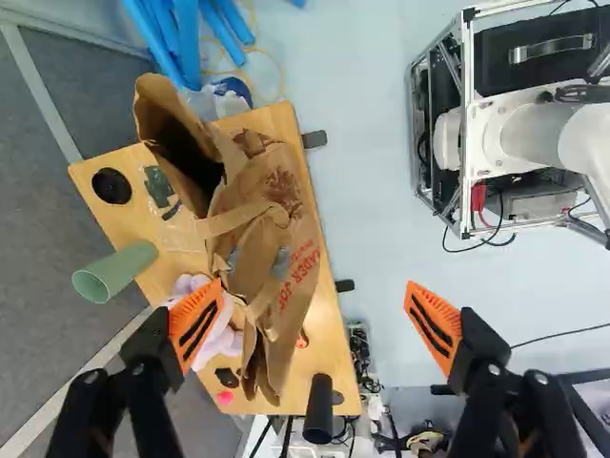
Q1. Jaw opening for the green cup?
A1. 7.7 cm

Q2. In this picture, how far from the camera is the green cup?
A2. 49.0 cm

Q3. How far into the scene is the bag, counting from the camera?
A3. 35.6 cm

